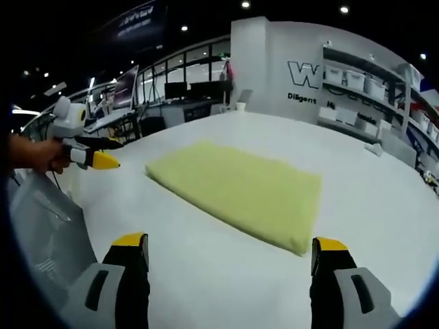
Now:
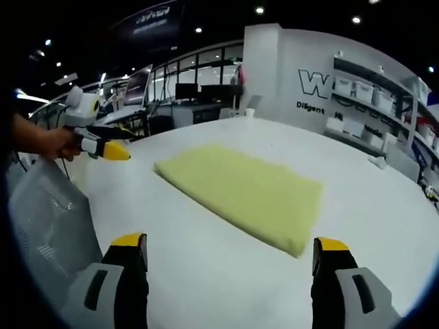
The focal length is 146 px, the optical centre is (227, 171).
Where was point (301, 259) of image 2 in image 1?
[305, 257]
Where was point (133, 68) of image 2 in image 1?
[121, 72]
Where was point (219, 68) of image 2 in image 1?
[207, 65]
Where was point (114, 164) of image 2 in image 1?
[104, 171]
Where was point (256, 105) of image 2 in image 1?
[246, 99]
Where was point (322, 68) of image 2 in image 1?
[311, 59]
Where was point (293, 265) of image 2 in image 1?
[295, 264]
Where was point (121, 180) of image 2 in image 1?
[114, 187]
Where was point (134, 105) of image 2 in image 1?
[123, 108]
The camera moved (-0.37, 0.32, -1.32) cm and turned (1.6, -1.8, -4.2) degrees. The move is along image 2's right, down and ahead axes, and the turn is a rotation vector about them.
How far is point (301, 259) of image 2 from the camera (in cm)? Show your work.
Same point in image 1: (305, 257)
Lens distortion: too large to triangulate
Depth by eye ≈ 15.8 cm
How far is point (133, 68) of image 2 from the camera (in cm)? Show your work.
Same point in image 1: (121, 72)
Lens distortion: too large to triangulate
Depth by eye ≈ 371.2 cm
